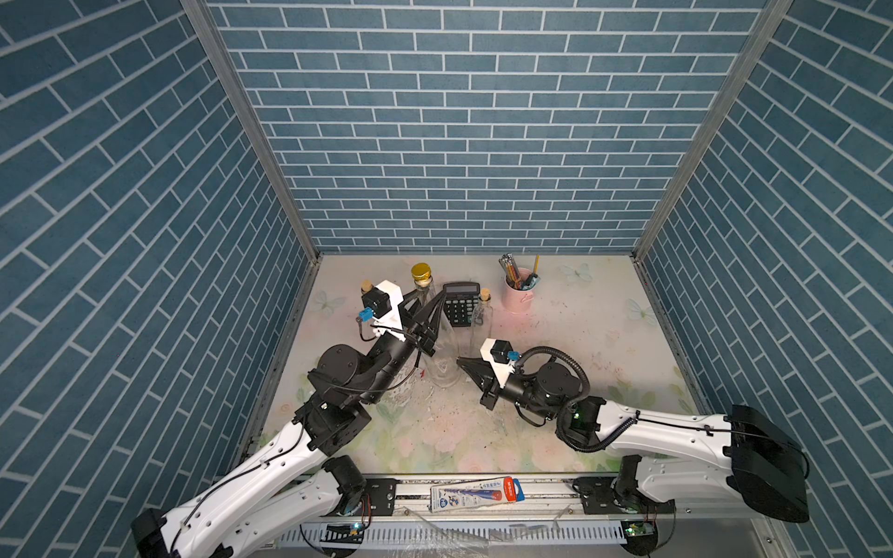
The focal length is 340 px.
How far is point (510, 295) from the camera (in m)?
1.004
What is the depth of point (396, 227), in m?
1.202
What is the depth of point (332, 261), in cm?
122.3
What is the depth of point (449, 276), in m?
1.168
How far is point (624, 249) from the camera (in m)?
1.271
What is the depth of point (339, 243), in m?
1.245
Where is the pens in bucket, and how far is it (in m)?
(507, 261), 0.970 m
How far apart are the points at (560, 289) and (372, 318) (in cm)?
81.3
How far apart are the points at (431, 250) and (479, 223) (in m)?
0.217
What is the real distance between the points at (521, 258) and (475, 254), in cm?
30.6
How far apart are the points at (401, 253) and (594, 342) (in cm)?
73.4
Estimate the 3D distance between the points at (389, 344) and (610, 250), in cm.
102.5
